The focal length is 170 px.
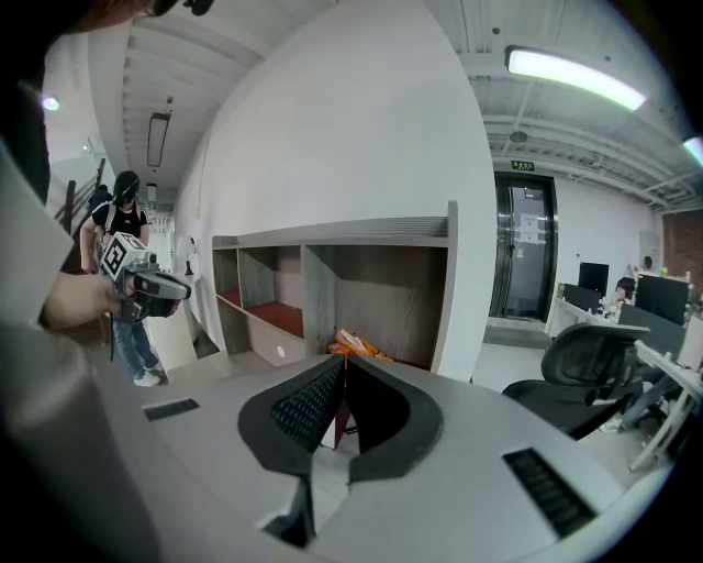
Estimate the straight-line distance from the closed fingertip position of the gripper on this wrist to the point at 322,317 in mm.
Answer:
279

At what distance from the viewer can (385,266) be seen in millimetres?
367

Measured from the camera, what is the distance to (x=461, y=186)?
260 millimetres

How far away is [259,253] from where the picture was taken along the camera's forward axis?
538 millimetres

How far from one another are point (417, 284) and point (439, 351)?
160 mm

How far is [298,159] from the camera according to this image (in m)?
0.458

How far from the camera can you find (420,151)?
0.942 feet

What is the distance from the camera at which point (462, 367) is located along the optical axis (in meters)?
0.291

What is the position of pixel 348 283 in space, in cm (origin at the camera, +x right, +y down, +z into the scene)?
(0.2, 1.7, 42.2)

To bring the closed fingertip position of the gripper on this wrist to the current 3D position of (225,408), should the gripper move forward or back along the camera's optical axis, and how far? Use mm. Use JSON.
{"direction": "back", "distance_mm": 67}

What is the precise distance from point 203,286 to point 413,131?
1771 mm

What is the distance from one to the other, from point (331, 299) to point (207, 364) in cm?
77.8

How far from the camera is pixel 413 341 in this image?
352 millimetres

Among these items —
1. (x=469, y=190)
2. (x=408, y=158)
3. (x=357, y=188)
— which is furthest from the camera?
(x=357, y=188)

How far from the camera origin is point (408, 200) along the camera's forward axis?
0.318m

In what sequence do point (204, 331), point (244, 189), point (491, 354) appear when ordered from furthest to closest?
1. point (491, 354)
2. point (204, 331)
3. point (244, 189)

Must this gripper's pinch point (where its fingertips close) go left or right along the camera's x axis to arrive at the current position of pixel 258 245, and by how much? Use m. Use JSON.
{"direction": "left", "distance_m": 0.227}

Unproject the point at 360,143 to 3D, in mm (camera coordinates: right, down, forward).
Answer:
(32, -333, 349)

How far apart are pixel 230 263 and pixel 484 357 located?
9.852ft

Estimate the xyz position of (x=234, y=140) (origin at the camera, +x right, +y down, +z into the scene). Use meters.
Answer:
(-0.692, -0.833, 0.718)

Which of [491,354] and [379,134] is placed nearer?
[379,134]

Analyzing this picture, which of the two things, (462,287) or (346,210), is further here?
(346,210)

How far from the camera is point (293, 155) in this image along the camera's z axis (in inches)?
18.35

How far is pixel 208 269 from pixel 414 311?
1.440 metres

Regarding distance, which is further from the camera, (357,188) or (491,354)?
(491,354)

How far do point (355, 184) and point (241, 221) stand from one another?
608 millimetres

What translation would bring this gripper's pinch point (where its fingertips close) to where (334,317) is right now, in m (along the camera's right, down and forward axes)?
(-0.028, 0.053, 0.315)
